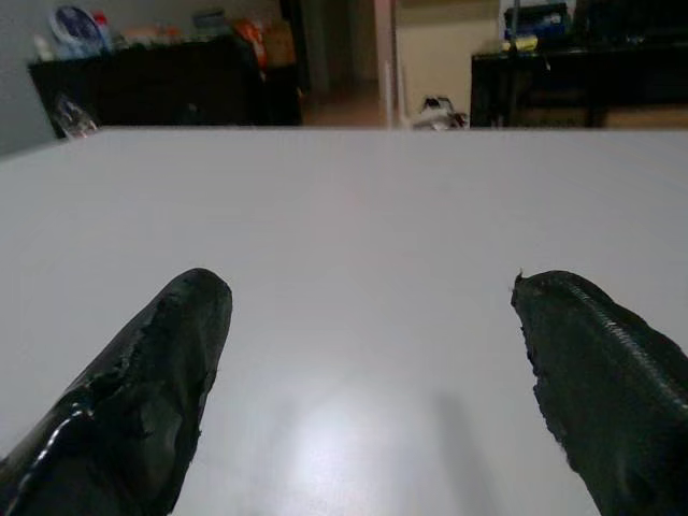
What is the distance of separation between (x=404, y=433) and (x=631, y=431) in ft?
0.48

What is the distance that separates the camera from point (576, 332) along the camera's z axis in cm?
7.8

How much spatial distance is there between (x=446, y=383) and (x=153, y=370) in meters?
0.18

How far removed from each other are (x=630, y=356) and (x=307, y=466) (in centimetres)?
15.8

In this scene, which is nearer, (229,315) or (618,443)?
(618,443)

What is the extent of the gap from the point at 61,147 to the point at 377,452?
3.242ft

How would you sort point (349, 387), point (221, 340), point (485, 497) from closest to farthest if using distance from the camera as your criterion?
point (221, 340)
point (485, 497)
point (349, 387)

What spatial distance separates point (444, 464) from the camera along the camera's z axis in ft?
0.60

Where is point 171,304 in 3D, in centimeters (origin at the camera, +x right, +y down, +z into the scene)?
(-3.1, 0.9, 7.8)

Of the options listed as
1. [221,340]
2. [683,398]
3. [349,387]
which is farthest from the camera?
[349,387]

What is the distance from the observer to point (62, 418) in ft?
0.18

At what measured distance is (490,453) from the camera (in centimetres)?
18.5

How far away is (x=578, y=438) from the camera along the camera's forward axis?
0.08 m

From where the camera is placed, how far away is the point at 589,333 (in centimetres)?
7.4

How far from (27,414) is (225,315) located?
0.688 ft

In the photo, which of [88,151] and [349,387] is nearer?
[349,387]

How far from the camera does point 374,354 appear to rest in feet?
0.81

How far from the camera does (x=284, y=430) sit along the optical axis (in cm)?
20.9

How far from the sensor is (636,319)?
0.236ft

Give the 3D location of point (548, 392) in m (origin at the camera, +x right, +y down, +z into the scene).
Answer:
(0.042, 0.028, 0.088)

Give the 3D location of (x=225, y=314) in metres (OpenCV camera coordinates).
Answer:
(-0.028, 0.014, 0.101)

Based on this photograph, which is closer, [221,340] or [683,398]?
[683,398]

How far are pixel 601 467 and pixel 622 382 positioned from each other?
1.7 centimetres
